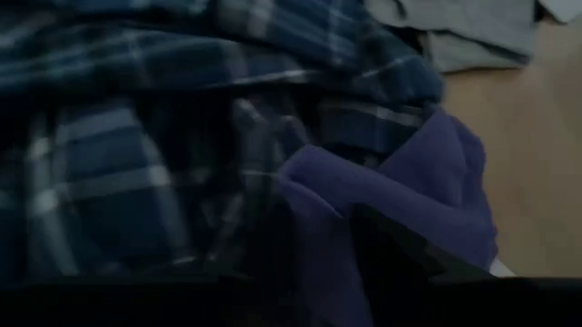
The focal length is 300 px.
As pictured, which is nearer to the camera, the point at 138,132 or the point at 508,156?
the point at 138,132

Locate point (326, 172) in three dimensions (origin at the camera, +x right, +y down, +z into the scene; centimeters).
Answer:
(1.2, 0.2, 9.9)

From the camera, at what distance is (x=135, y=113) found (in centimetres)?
9.3

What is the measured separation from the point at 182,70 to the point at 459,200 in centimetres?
10.9

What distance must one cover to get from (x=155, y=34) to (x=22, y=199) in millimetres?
66

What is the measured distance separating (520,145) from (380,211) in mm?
176

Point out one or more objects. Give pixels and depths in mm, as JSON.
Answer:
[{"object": "navy garment", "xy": [400, 182], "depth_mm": 110}]

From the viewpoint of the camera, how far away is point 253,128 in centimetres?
10.7

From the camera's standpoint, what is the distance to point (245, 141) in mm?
109

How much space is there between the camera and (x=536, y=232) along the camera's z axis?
0.602ft

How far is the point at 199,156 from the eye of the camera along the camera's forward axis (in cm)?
11.9

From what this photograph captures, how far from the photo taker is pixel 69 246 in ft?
0.280

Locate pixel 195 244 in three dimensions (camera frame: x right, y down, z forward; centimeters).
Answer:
(-3.3, 2.7, 10.1)

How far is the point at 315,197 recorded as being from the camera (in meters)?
0.096

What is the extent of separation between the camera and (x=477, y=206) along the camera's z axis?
0.370 ft

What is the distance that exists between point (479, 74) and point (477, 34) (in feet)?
0.112

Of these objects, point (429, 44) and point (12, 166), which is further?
point (429, 44)
